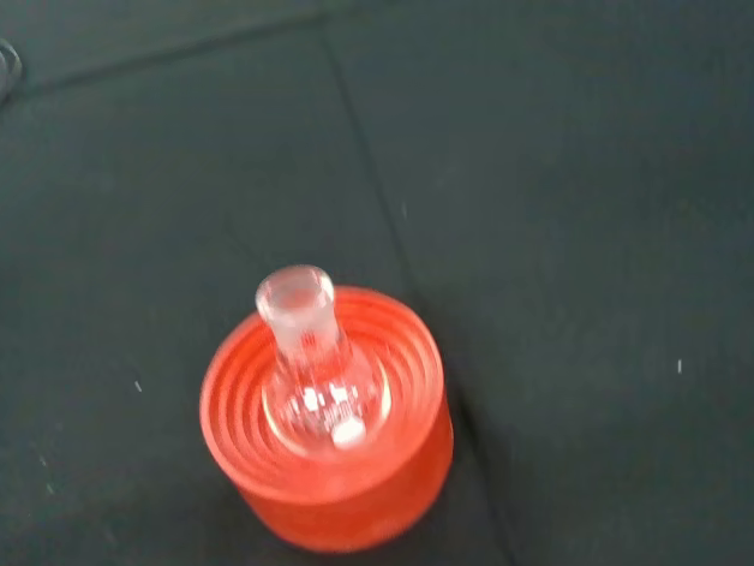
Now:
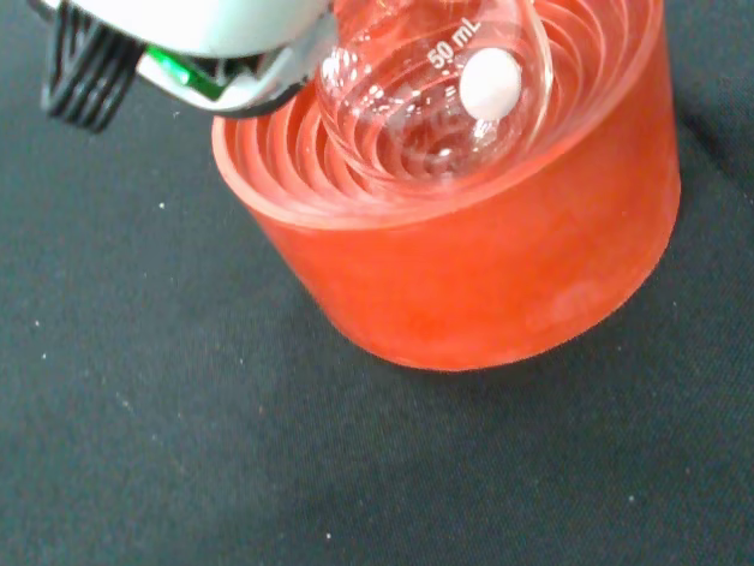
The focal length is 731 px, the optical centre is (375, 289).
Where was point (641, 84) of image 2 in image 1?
[422, 443]
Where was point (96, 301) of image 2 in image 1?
[90, 451]
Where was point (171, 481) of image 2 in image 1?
out of view
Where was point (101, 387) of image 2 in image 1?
[93, 519]
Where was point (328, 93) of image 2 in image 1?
[270, 399]
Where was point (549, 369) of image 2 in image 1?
[366, 556]
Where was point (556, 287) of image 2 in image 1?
[373, 523]
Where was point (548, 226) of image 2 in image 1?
[371, 502]
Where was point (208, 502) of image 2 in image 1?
out of view
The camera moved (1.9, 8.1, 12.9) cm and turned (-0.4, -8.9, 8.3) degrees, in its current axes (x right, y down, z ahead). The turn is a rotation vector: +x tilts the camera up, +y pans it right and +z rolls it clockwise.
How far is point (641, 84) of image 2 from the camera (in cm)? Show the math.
Same point in image 1: (422, 443)
Lens distortion: small
Without the rotation = (422, 443) rotated by (0.4, 8.9, -8.3) degrees = (560, 424)
Parallax in y = 424 − 84 = 340 px
Pixels from centre = 424 − 289 = 135 px
Depth = (focal length × move down − pixels from centre × move ahead) / parallax = (731 × 8.1 − 135 × 12.9) / 340 = (5921.1 − 1741.5) / 340 = 4179.6 / 340 = 12.3 cm
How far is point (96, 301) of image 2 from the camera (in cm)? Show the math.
Same point in image 1: (90, 451)
Lens distortion: small
Without the rotation = (90, 451) rotated by (0.4, 8.9, -8.3) degrees = (239, 468)
Parallax in y = 468 − 301 = 167 px
Pixels from centre = 468 − 289 = 179 px
Depth = (focal length × move down − pixels from centre × move ahead) / parallax = (731 × 8.1 − 179 × 12.9) / 167 = (5921.1 − 2309.1) / 167 = 3612 / 167 = 21.6 cm
